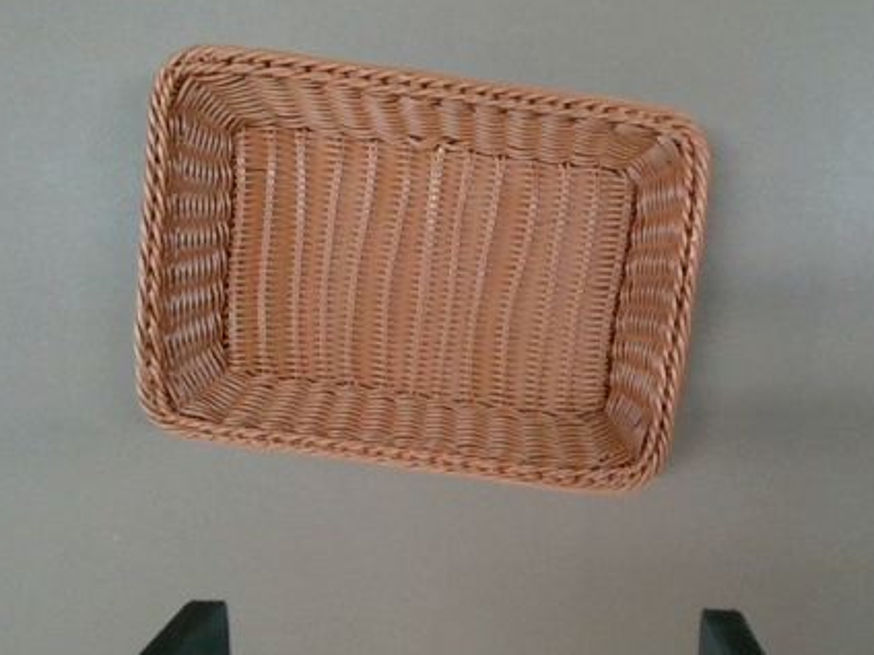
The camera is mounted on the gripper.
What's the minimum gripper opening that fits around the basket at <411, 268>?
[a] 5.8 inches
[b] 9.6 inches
b
